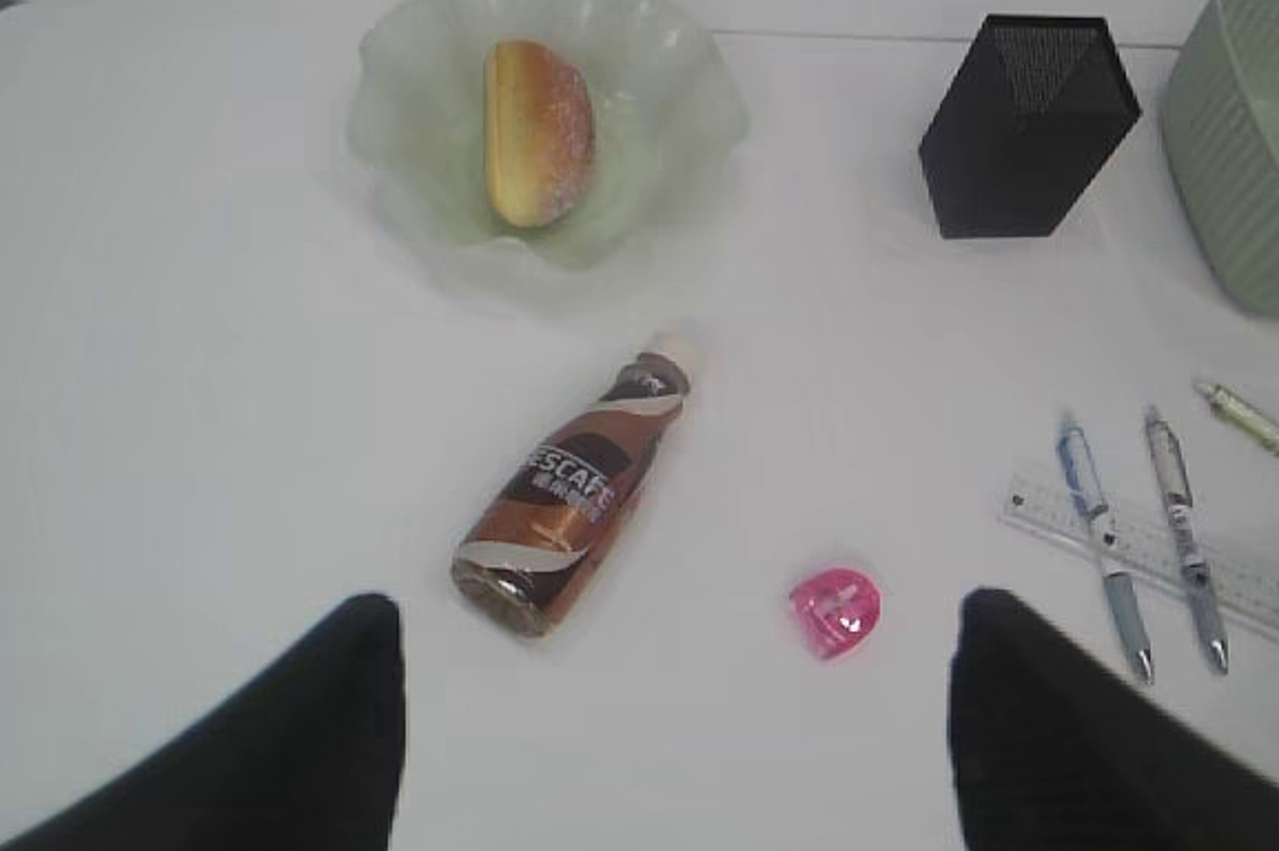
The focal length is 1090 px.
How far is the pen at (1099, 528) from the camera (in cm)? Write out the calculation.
Actual span ~ 14.3 cm
Edges: (1064, 421), (1151, 681)
Span in pixels = sqrt((1151 - 1064)**2 + (681 - 421)**2) = 274 px
Distance = focal length * actual span / span in pixels = 1090 * 14.3 / 274 = 56.9 cm
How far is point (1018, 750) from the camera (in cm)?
10.0
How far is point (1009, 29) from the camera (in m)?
0.605
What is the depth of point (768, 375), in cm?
60.0
